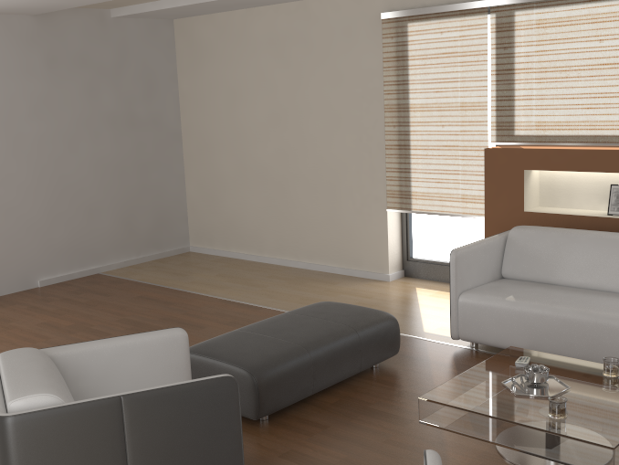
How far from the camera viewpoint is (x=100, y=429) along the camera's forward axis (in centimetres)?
295

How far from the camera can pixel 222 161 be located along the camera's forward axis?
27.6 ft

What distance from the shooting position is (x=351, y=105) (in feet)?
23.6

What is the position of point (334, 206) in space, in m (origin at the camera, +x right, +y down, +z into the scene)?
(0.23, -0.25, 7.52)

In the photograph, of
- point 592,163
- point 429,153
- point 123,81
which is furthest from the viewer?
point 123,81

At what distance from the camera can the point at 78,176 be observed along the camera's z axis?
7826mm

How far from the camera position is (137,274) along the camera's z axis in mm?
7942

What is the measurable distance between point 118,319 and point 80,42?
2.93 meters

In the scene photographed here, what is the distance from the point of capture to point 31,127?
7.40 metres

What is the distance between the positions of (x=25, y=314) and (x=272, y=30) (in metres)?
3.44

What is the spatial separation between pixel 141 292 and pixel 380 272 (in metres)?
2.15

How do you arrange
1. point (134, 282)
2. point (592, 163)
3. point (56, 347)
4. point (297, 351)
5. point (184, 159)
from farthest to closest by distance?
point (184, 159) → point (134, 282) → point (592, 163) → point (297, 351) → point (56, 347)

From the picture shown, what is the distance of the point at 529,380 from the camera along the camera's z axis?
388cm

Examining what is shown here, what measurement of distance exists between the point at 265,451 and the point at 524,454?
1226 millimetres

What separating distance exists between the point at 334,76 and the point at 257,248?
202 centimetres

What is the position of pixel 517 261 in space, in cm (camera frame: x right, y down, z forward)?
(142, 20, 560)

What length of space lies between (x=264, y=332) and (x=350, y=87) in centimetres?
317

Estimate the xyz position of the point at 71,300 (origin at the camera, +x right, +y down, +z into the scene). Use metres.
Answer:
(-2.10, 0.60, 7.05)

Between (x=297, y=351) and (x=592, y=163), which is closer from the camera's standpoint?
(x=297, y=351)

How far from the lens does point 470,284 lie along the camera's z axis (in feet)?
17.7

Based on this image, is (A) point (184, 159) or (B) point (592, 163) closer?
(B) point (592, 163)

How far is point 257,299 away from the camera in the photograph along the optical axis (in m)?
6.82

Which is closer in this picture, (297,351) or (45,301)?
(297,351)
